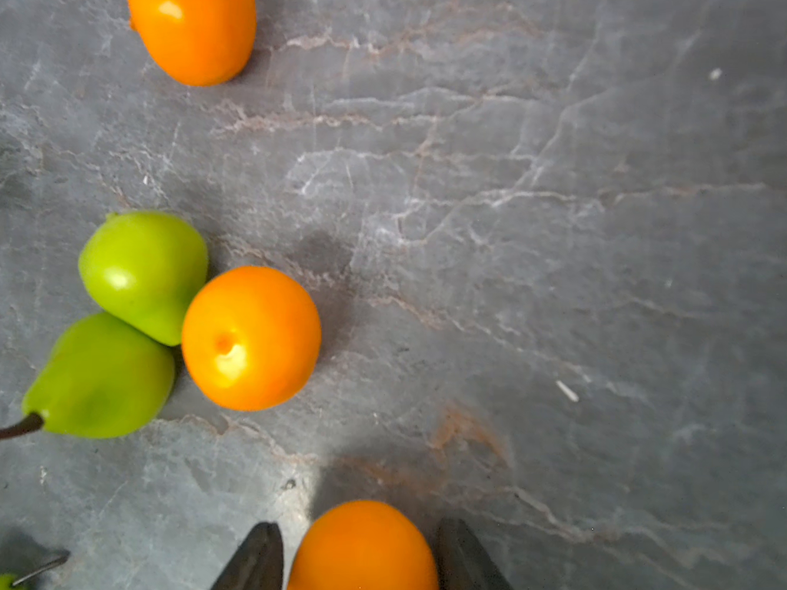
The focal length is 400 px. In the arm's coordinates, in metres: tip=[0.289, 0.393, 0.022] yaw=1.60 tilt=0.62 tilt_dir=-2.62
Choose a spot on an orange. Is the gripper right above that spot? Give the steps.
Orange: at (364, 570)
Going straight down, the gripper lands at: (353, 540)
Error right in the image: about 0.008 m
Error up in the image: about 0.003 m
Image right, in the arm's axes = (cos(yaw), sin(yaw)) = (cos(1.60), sin(1.60)) = (-0.029, 1.000)
Image up, in the arm's axes = (-sin(yaw), cos(yaw)) = (-1.000, -0.029)
Move = error right * image right + error up * image up = 0.008 * (-0.029, 1.000) + 0.003 * (-1.000, -0.029) = (-0.003, 0.008) m
Goal = tip + move = (0.289, 0.393) + (-0.003, 0.008) = (0.286, 0.401) m
Distance to move = sqrt((-0.003)^2 + 0.008^2) = 0.009 m
Lined up (within 0.02 m)? 0.009 < 0.02, so yes
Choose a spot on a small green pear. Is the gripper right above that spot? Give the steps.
Small green pear: at (97, 393)
Going straight down, the gripper lands at: (353, 540)
Error right in the image: about -0.060 m
Error up in the image: about 0.033 m
Image right, in the arm's axes = (cos(yaw), sin(yaw)) = (cos(1.60), sin(1.60)) = (-0.029, 1.000)
Image up, in the arm's axes = (-sin(yaw), cos(yaw)) = (-1.000, -0.029)
Move = error right * image right + error up * image up = -0.060 * (-0.029, 1.000) + 0.033 * (-1.000, -0.029) = (-0.031, -0.061) m
Goal = tip + move = (0.289, 0.393) + (-0.031, -0.061) = (0.258, 0.332) m
Distance to move = sqrt((-0.031)^2 + (-0.061)^2) = 0.068 m
Lined up (within 0.02 m)? 0.068 >= 0.02, so no
